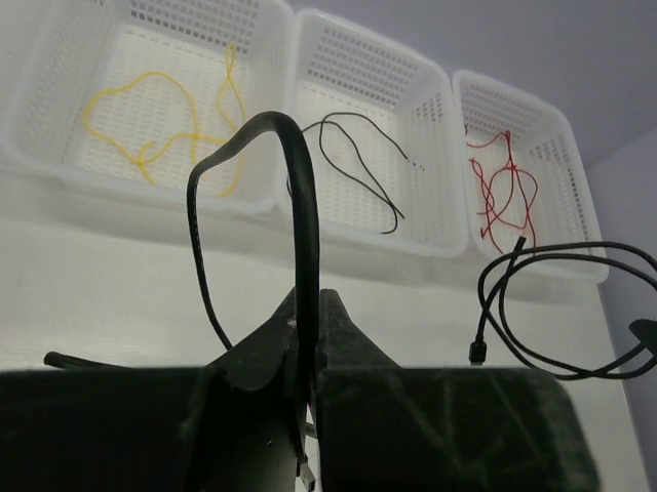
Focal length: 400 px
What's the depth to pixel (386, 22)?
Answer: About 59.2 centimetres.
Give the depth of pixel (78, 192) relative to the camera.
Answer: 45.5 centimetres or so.
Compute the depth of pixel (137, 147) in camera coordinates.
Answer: Roughly 49.8 centimetres.
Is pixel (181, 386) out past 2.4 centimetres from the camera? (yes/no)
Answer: Yes
